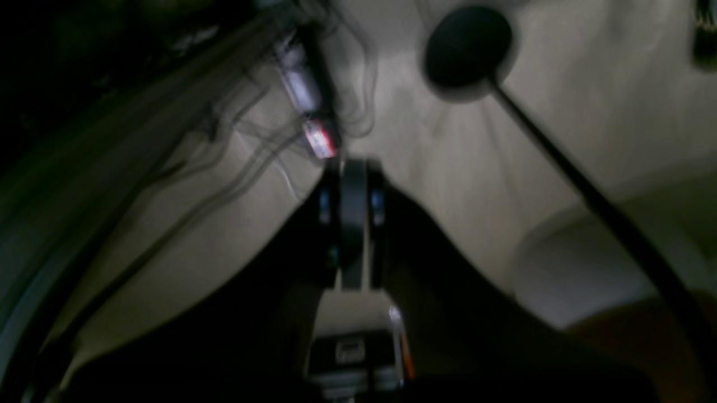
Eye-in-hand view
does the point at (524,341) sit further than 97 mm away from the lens No.
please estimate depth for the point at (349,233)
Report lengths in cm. Around 9.0 cm.
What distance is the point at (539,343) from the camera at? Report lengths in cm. Around 4.8 cm.
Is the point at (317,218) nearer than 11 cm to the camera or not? Yes.
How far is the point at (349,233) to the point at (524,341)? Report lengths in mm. Around 53 mm.
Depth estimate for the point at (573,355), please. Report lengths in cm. Around 4.6 cm.
